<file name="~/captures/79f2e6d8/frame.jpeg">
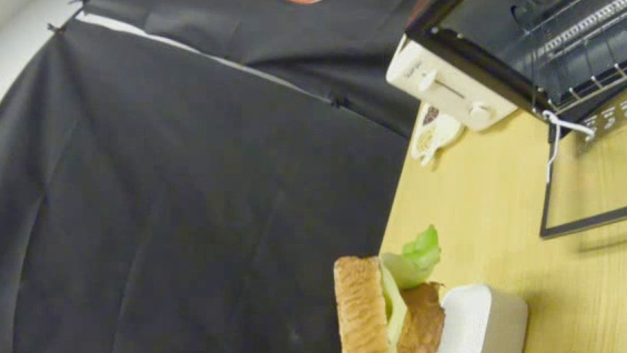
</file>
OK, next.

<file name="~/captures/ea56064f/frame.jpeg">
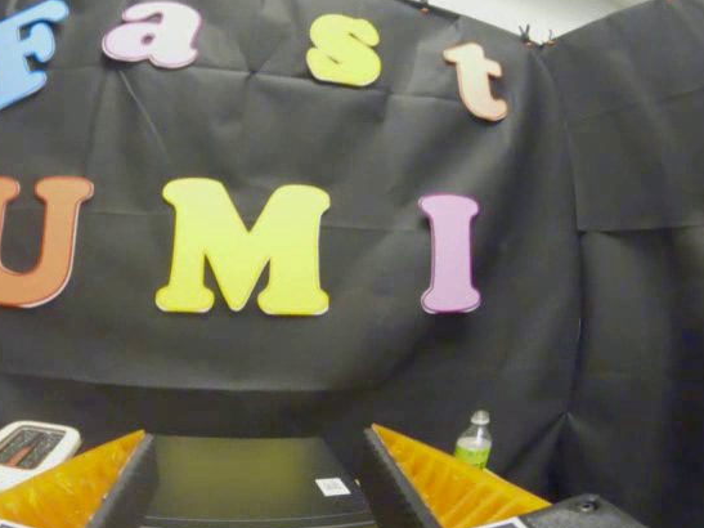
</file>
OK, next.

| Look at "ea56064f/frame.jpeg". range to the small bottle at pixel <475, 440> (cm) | 57.9 |
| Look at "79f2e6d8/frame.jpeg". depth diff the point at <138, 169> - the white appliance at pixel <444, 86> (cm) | 64.3 |
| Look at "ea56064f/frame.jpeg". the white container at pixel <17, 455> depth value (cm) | 34.7 |
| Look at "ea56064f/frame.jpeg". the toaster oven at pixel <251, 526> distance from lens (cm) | 28.8 |
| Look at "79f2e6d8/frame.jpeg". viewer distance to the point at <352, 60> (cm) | 89.4 |
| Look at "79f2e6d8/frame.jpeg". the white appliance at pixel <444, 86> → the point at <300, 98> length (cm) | 71.8 |
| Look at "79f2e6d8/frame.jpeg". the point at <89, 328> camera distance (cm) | 91.1 |
